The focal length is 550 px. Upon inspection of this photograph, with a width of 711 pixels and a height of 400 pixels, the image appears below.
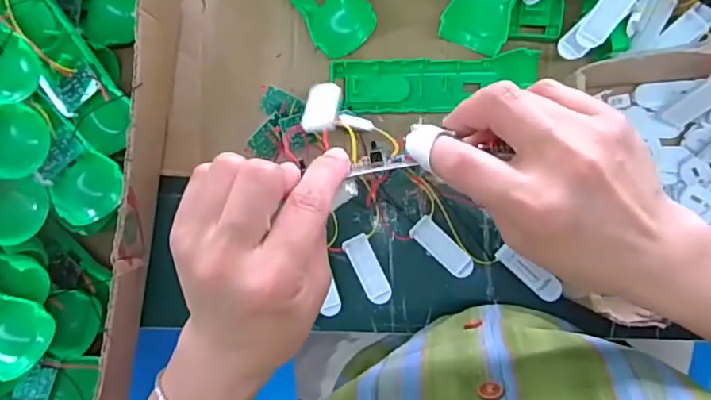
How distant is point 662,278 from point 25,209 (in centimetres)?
40.6

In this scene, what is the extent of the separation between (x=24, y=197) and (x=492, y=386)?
34.5cm

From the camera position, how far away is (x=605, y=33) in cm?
39.0

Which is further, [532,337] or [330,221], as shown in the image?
[330,221]

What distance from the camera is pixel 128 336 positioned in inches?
16.36

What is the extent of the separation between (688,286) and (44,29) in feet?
1.505

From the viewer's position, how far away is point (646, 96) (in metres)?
0.426

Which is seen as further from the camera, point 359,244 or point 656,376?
point 359,244

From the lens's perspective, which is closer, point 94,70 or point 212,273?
point 212,273

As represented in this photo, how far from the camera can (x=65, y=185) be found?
41.0 centimetres

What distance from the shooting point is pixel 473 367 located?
299mm

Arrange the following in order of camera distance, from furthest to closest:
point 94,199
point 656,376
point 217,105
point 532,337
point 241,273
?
point 217,105
point 94,199
point 532,337
point 656,376
point 241,273

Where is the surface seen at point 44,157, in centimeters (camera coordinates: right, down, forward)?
(-22.2, -3.0, 38.9)

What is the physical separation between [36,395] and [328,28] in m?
0.367

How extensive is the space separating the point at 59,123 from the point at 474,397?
0.347 meters

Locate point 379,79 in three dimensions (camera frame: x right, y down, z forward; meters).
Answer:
(0.019, -0.097, 0.438)

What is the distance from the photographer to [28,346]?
1.275ft

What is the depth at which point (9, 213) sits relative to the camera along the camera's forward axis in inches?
15.47

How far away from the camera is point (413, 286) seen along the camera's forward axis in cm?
45.2

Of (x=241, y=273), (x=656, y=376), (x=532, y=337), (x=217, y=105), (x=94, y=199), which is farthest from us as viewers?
(x=217, y=105)

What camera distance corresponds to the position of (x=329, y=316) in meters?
0.454

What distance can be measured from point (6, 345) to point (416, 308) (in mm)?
305

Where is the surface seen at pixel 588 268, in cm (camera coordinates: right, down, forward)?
(10.4, 3.1, 24.4)
